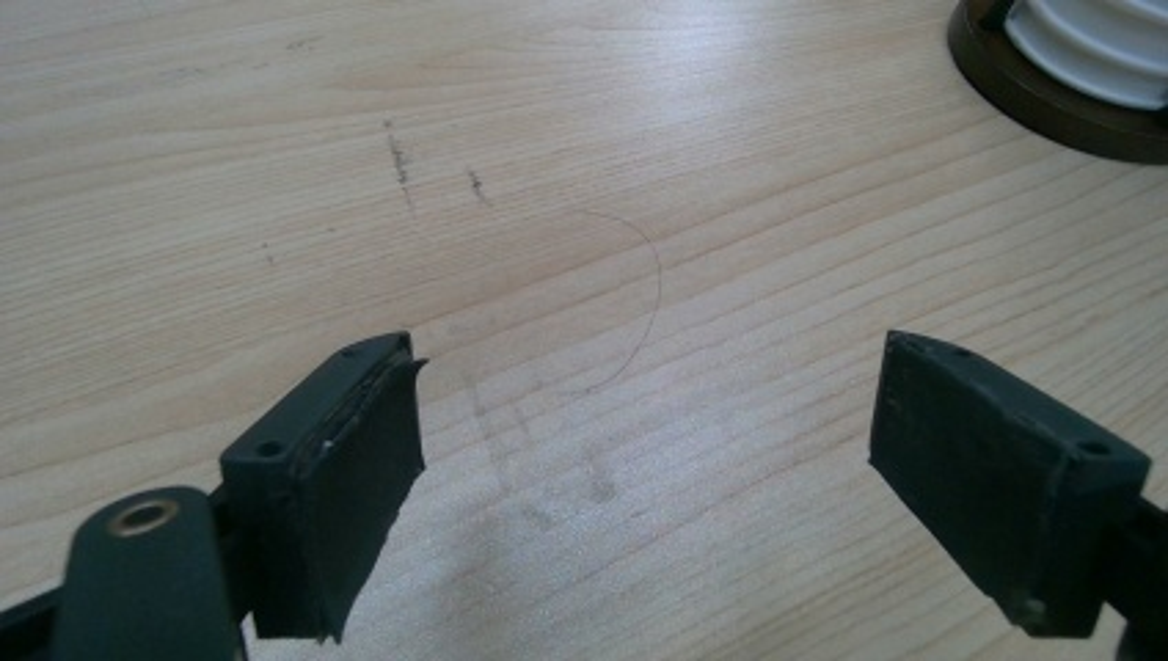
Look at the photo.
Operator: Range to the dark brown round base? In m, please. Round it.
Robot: 0.21 m
